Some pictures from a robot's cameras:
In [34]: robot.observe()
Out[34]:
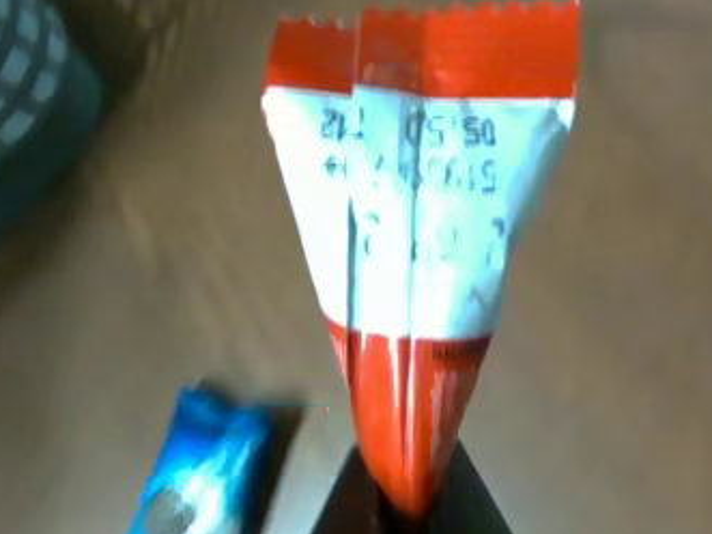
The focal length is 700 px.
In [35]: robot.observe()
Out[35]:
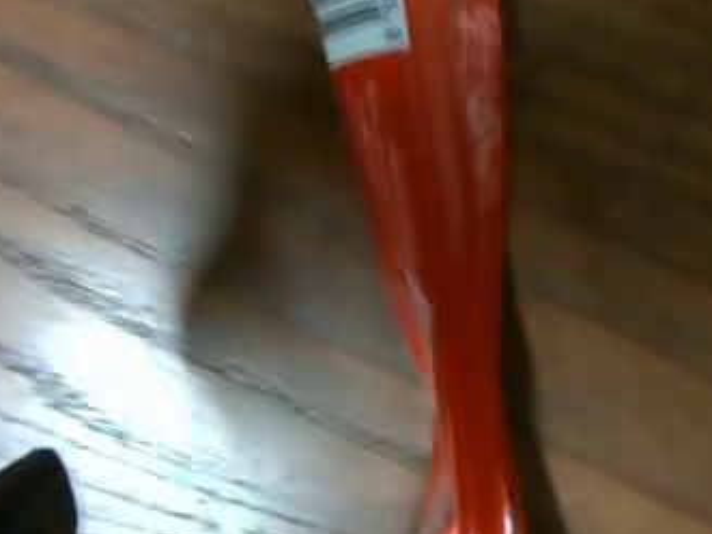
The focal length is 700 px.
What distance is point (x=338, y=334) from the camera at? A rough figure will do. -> approximately 12 centimeters
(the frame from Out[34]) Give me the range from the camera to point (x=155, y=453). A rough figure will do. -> approximately 37 centimeters
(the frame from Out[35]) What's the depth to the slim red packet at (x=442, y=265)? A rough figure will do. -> approximately 11 centimeters
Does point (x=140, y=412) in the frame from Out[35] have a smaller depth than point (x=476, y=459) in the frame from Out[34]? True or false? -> true
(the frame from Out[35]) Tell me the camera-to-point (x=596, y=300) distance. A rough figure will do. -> approximately 12 centimeters
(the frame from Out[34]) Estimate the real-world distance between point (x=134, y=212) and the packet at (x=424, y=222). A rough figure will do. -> approximately 37 centimeters
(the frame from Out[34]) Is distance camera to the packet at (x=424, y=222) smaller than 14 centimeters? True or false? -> true
